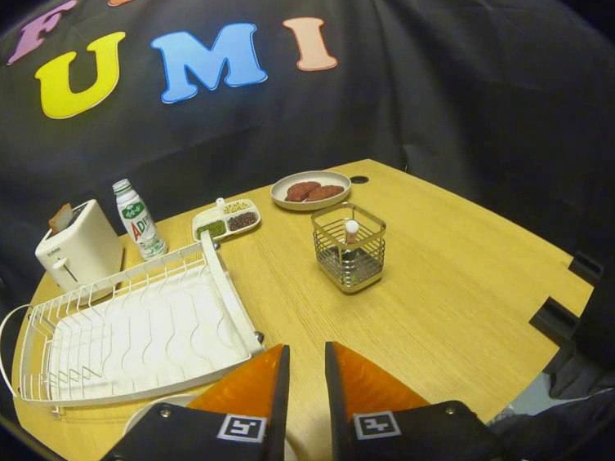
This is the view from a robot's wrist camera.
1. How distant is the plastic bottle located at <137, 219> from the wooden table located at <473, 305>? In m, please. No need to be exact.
0.55 meters
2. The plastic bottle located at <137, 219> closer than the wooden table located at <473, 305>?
no
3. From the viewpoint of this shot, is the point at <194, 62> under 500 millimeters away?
no
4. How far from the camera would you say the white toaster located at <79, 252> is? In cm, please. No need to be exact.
33 centimeters
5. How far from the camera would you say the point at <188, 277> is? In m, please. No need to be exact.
0.41 meters
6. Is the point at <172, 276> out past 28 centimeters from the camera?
yes
